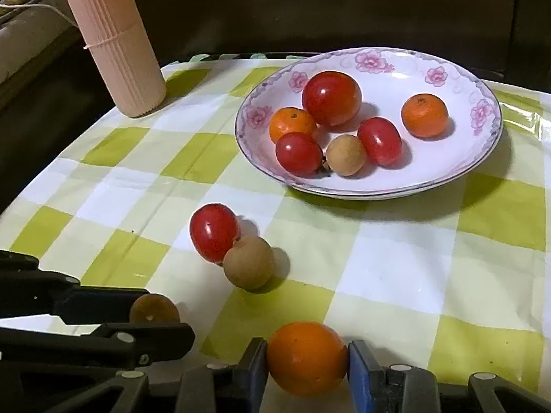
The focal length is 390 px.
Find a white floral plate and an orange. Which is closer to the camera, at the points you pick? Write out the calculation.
White floral plate: pixel (390, 74), depth: about 29.8 cm
Orange: pixel (306, 353), depth: about 13.1 cm
Compare the depths: 13.1 < 29.8
Answer: orange
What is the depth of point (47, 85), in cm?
38.1
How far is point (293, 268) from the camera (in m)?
0.22
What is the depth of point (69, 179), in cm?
31.2
